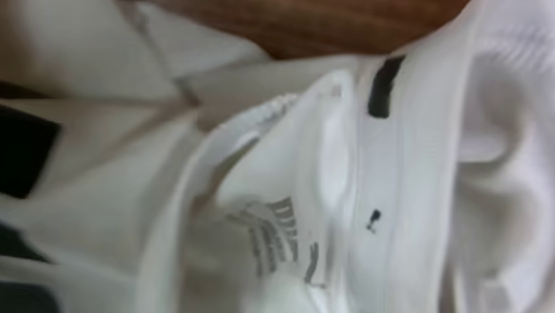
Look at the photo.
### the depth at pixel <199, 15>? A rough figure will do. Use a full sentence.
From where the picture was taken, pixel <199, 15> is about 17cm away.

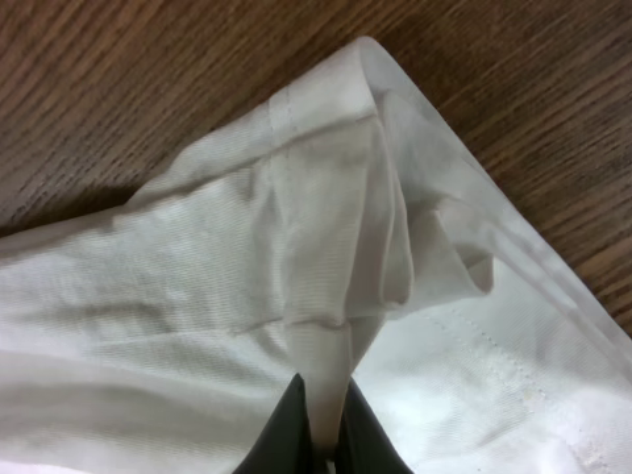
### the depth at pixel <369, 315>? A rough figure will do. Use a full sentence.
From where the picture was taken, pixel <369, 315> is about 11cm away.

